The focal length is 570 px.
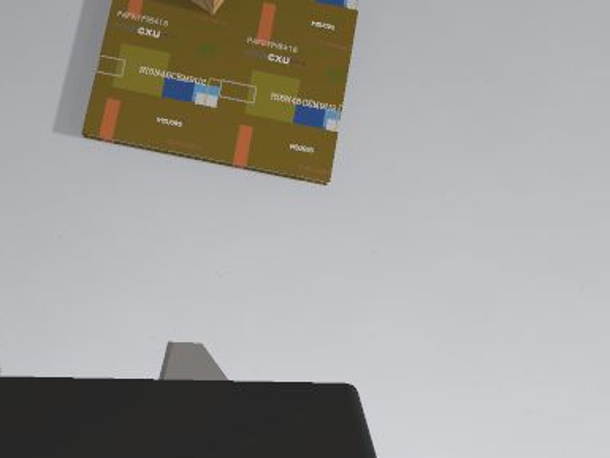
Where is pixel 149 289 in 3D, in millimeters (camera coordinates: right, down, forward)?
(-101, 39, 359)

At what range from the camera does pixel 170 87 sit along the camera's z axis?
0.375 meters

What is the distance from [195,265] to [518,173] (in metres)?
0.232

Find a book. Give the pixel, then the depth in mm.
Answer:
[260,37], 393 mm

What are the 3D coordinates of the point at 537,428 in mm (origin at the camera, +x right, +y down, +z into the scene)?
(150, 131, 391)

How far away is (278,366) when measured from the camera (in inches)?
14.42

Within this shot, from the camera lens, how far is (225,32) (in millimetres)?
389

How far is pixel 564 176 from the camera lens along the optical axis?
426mm

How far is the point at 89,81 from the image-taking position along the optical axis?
37.6cm

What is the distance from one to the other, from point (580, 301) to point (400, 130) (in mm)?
168

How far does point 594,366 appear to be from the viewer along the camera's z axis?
1.331 feet

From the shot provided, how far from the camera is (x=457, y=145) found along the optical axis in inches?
16.37

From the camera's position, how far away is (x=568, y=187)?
425mm
